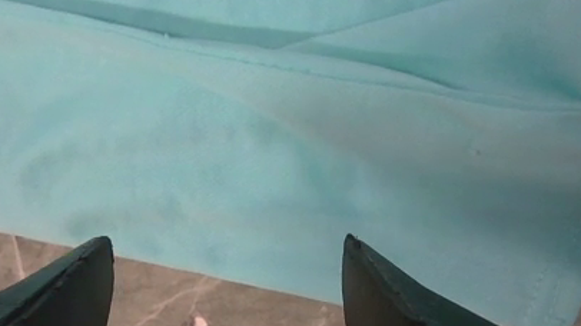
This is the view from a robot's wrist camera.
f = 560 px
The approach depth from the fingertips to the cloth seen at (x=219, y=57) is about 0.092 meters.
